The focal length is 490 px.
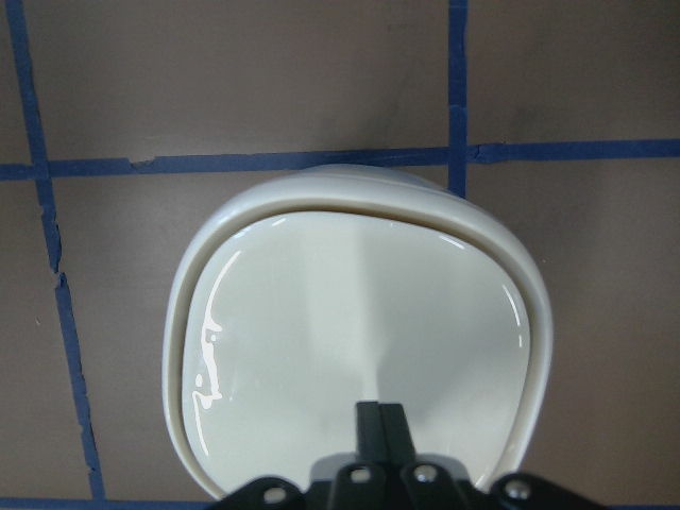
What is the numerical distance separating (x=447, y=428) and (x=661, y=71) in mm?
226

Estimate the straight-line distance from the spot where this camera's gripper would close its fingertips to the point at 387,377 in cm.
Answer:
1.9

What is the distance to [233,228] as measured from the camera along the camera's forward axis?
152mm

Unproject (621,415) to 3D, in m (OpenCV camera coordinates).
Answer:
(0.176, 0.105, 0.313)

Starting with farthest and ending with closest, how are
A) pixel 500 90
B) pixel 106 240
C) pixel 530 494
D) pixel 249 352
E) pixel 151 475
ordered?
pixel 151 475 > pixel 106 240 > pixel 500 90 > pixel 249 352 > pixel 530 494

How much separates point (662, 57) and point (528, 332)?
198 mm

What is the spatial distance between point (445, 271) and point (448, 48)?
0.163 meters

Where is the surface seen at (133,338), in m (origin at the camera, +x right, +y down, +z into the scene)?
(-0.137, 0.056, 0.316)

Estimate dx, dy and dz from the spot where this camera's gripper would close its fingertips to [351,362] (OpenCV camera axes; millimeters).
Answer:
(-9, -24, 1)

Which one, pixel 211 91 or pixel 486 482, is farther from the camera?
pixel 211 91

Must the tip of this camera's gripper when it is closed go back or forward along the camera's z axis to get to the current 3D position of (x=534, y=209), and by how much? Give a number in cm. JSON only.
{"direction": "forward", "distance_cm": 12.3}

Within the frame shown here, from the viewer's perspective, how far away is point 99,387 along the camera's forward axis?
32.7 cm

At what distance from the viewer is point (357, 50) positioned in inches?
10.44

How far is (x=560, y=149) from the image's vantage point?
0.896ft

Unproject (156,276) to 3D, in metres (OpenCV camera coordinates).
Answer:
(-0.118, 0.016, 0.304)

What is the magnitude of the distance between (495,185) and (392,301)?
0.154m

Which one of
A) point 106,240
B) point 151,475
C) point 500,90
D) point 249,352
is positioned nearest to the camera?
point 249,352

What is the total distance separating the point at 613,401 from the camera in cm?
31.1

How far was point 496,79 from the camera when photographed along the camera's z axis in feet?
0.871

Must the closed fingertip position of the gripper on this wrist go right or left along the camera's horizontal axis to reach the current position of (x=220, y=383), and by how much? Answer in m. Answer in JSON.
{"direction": "left", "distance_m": 0.053}

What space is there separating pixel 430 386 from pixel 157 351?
218 millimetres

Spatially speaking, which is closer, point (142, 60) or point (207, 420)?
point (207, 420)

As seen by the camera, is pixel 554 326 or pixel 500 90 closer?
pixel 500 90

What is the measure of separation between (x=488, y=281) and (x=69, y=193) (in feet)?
0.841

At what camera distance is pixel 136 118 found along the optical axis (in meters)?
0.280

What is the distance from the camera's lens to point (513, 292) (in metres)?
0.152

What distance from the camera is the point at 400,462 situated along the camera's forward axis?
122 mm
